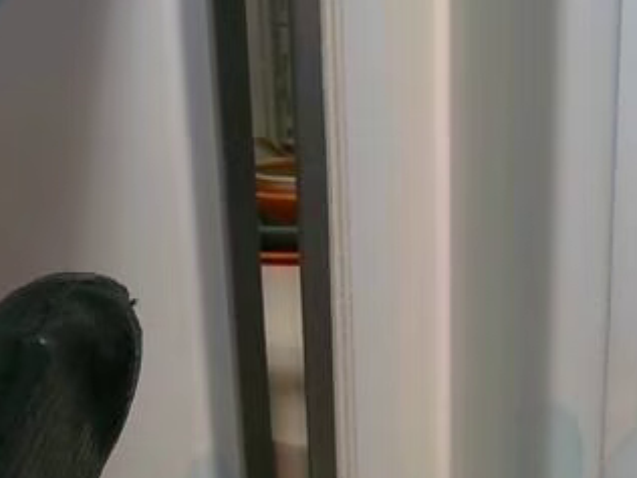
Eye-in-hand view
What's the 3D distance pixel (448, 107) to pixel (69, 466)?
Answer:
~14 centimeters
Tell me how far it is between pixel (196, 61) and pixel (71, 295).
Answer:
~16 centimeters
Pixel (345, 311) is how far from the camera?
Answer:
~23 centimeters
Distance of pixel (448, 107) from the lens?
Answer:
~20 centimeters
